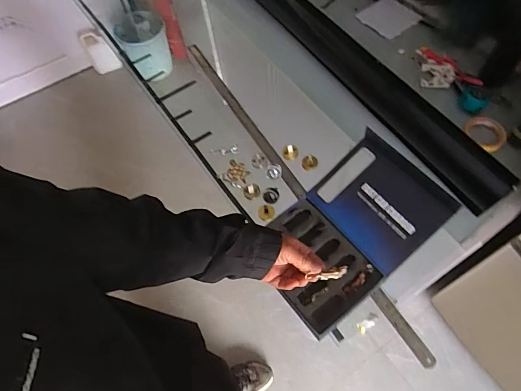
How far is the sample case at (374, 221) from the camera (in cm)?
74.8
